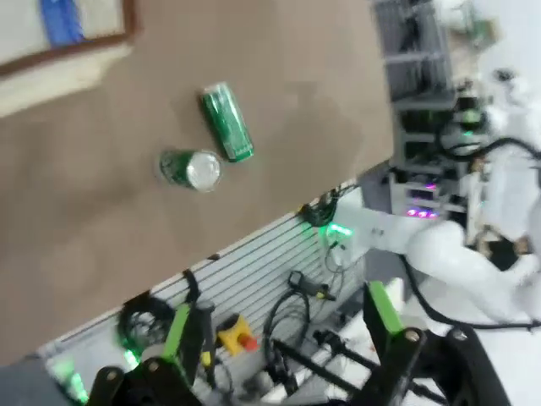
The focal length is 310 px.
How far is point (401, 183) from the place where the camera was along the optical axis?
242.8cm

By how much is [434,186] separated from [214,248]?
2241mm

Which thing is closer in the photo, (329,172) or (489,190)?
(329,172)

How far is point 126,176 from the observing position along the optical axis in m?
0.440

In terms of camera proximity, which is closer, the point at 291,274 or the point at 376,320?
the point at 376,320

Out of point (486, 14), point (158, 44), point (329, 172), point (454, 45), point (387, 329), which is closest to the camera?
point (387, 329)

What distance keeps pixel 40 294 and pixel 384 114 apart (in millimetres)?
900

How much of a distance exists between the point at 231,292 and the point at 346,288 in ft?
1.550

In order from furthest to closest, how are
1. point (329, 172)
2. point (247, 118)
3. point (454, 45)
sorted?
point (454, 45) → point (329, 172) → point (247, 118)

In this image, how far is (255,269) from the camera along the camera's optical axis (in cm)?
77.4

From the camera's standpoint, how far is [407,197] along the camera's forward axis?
2.423 metres

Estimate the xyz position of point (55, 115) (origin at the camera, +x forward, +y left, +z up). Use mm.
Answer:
(344, 294, 132)

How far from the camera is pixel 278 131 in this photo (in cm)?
61.9

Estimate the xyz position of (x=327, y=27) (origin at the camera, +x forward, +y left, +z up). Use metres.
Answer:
(0.637, -0.149, 0.438)

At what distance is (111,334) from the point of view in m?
0.525

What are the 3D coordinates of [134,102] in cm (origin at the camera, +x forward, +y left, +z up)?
(42.7, 20.3, 16.6)

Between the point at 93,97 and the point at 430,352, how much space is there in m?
0.475

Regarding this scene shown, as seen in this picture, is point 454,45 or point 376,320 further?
point 454,45

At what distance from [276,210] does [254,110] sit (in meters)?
0.215

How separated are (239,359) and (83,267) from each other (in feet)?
1.774

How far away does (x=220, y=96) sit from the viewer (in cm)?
48.1

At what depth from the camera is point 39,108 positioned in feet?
1.064

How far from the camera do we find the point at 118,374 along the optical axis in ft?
0.294
